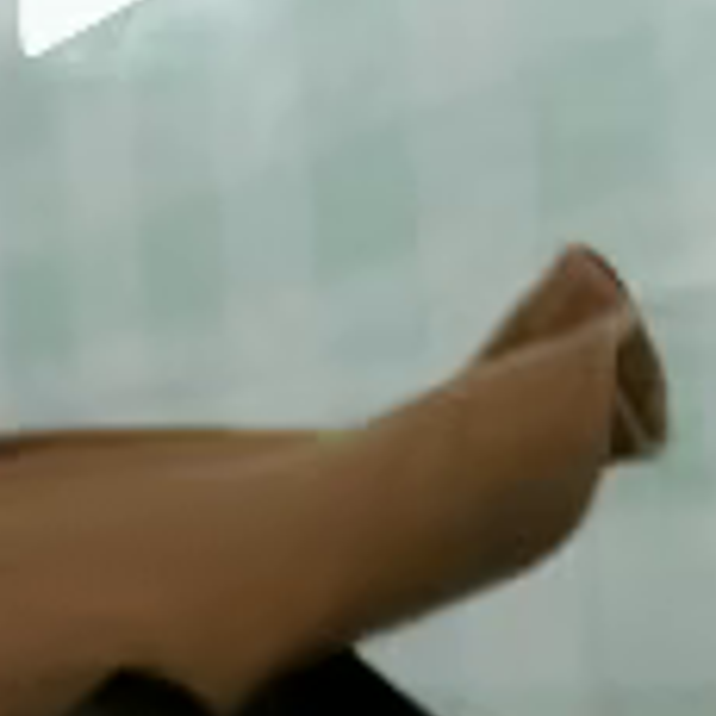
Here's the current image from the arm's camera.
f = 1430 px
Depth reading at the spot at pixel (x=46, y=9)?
51.6 cm
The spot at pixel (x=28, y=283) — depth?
51.7 cm
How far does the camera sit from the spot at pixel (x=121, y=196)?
48.6 cm
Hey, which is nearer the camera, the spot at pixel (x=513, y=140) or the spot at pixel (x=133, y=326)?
The spot at pixel (x=513, y=140)
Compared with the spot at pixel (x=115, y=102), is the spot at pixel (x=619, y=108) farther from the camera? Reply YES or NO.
NO
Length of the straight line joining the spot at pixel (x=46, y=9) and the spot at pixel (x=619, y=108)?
24.2 cm
